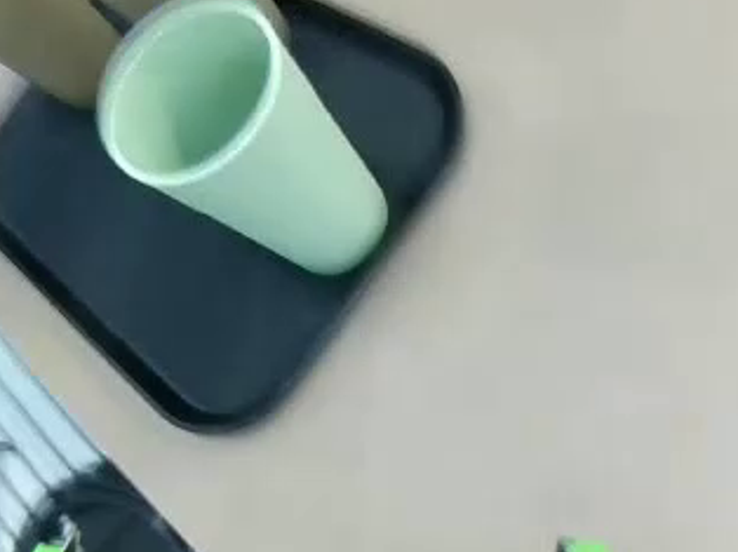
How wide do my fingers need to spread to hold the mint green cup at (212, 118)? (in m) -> About 0.076 meters across.
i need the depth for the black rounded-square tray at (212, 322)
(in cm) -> Looks like 50.8 centimeters.
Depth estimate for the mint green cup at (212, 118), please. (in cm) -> The depth is 41.9 centimeters.
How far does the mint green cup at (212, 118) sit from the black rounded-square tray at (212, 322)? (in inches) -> Straight line: 5.4 inches.
